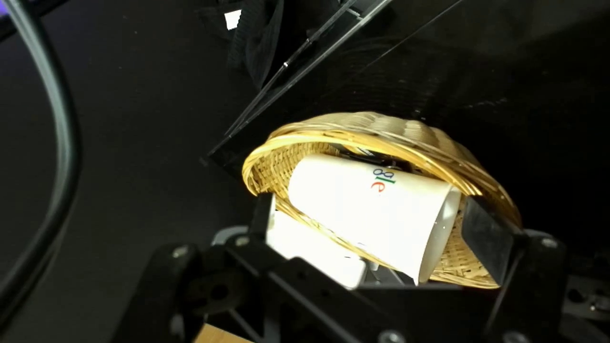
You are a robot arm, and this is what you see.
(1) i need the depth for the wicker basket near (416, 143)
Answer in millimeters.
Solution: 241 mm or so.
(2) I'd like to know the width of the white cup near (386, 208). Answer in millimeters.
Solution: The white cup near (386, 208): about 69 mm.
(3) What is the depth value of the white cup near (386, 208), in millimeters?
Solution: Around 261 mm.
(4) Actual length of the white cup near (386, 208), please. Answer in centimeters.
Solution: I'd say 14.3 cm.
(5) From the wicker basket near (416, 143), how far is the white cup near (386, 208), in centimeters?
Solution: They're about 5.4 cm apart.
